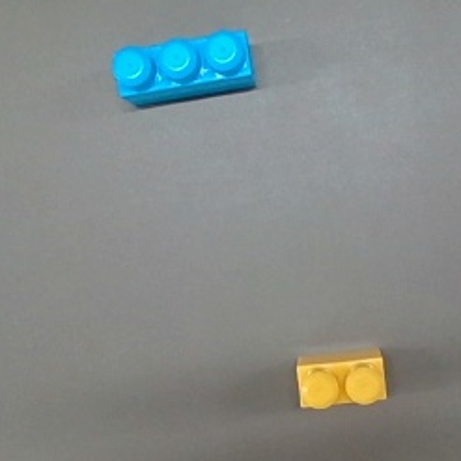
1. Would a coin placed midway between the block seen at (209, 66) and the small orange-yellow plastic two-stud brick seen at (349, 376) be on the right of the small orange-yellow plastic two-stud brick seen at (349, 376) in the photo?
no
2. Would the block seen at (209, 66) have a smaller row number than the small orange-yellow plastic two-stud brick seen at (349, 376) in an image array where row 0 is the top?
yes
